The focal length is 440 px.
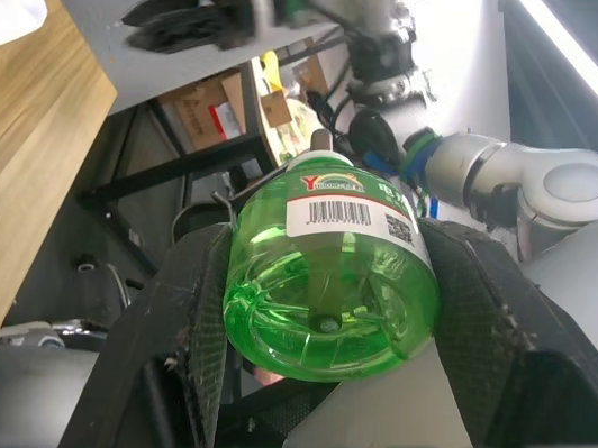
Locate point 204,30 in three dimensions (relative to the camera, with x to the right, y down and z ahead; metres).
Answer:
(-0.084, -0.170, 0.381)

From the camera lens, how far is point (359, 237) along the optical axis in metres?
0.075

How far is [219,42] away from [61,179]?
18.3 centimetres

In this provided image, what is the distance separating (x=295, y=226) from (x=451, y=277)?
29mm

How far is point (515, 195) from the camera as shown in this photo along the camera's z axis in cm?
32.7

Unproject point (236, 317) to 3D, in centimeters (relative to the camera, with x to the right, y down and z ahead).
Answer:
(-1.2, 1.7, 8.4)

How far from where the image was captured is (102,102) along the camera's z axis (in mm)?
492

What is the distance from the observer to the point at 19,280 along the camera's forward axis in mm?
288

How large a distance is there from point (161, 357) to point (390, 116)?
1.204ft

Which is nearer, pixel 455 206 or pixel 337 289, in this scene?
pixel 337 289

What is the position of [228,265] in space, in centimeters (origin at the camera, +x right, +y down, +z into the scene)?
(-1.4, 0.8, 8.6)

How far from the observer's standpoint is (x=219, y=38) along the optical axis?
38.8cm

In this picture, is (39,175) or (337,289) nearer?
(337,289)

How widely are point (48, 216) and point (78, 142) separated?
107 millimetres

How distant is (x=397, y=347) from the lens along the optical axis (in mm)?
89

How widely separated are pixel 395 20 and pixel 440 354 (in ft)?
1.085

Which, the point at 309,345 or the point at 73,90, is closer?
the point at 309,345

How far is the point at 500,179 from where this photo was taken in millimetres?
337

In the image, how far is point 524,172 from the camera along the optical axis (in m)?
0.323

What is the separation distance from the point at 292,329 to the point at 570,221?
0.890 ft

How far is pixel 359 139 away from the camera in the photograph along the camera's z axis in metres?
0.424
